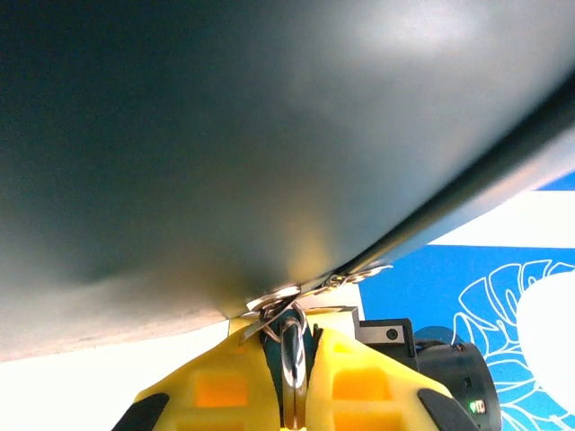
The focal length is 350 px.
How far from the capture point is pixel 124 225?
0.044 m

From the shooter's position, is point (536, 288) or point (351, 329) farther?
point (536, 288)

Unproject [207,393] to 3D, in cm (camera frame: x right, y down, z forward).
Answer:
(-1.5, 3.4, 6.6)

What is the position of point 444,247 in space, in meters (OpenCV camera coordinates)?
(0.302, 0.066, 0.682)

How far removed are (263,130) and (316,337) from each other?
0.062m

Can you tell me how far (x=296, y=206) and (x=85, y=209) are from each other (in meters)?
0.027

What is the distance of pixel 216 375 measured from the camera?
68mm

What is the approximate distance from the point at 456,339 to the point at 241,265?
67.1 cm

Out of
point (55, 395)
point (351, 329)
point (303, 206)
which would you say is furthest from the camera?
point (55, 395)

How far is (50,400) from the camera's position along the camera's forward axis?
19.1 centimetres

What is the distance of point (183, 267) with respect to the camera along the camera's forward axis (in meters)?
0.062

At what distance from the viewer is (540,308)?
0.619 m

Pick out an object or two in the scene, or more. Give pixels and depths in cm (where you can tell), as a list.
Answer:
- padlock [296,360]: 7.3 cm
- fine silvery chain [361,276]

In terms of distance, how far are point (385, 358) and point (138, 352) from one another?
0.250 metres

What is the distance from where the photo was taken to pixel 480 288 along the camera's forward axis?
64.6cm

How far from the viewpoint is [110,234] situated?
0.045 metres

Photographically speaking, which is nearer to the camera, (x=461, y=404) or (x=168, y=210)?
(x=168, y=210)

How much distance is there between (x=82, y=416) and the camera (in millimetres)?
213
